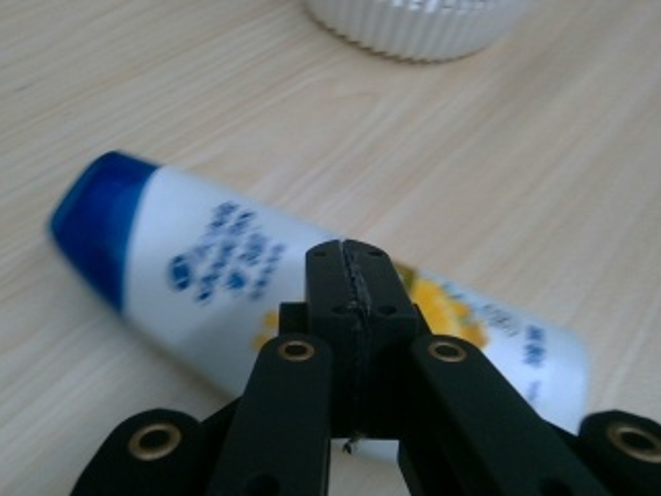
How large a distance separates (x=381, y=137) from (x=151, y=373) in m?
0.141

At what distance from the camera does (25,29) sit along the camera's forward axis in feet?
0.690

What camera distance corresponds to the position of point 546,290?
0.613 feet

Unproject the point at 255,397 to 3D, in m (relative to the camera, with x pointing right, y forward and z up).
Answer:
(-0.010, 0.060, -0.020)

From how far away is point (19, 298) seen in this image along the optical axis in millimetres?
150

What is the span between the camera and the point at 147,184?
13.7cm

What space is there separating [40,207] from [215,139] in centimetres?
7.6

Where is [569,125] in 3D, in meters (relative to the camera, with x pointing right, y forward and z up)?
(0.122, 0.236, 0.063)

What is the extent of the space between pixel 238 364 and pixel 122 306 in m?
0.041

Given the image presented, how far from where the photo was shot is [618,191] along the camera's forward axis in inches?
8.62

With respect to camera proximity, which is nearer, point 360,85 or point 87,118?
point 87,118

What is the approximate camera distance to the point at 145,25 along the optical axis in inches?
8.83

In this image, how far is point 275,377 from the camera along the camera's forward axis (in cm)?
6.5

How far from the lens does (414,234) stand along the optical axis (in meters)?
0.189

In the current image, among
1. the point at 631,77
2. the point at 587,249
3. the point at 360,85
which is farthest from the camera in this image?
the point at 631,77

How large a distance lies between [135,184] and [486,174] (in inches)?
6.02

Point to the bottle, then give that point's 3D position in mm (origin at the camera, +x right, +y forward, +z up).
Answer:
(207, 269), at (-36, 128, -6)
